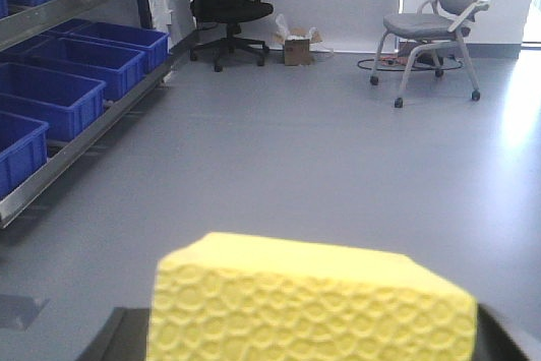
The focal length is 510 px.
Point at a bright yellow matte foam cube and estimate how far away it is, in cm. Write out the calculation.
Location: (295, 352)
Endpoints: (147, 348), (472, 348)
Span in the image = 472 - 147 = 325 px
Physical span ~ 5.2 cm
Depth = focal length * physical span / span in the image = 510 * 5.2 / 325 = 8.2 cm
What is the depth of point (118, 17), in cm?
318.9
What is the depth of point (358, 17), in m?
3.972
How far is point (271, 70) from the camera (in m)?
3.723
